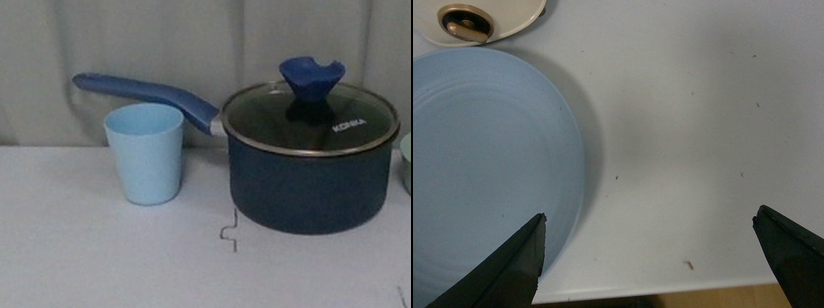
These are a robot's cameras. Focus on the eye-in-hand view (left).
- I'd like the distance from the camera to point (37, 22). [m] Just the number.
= 0.636
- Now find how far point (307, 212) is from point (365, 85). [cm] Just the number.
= 17.7
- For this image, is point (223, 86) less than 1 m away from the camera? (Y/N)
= Y
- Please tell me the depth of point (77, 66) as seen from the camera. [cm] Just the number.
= 67.1
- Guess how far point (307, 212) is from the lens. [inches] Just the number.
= 21.6
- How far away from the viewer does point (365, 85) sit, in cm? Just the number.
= 64.4
